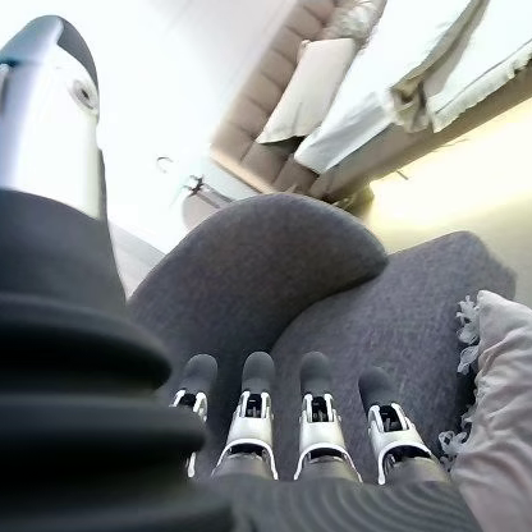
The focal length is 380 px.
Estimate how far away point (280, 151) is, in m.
2.177
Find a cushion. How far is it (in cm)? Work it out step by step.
Location: (299, 111)
Edges: (285, 139), (334, 39)
Size in the image = √((334 - 285)² + (139 - 39)²) = 111 px
Real size ≈ 61.5 cm
Depth = focal length · real size / size in the image = 380 · 61.5 / 111 = 210.5 cm
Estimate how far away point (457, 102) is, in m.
1.122
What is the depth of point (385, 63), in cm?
123.9
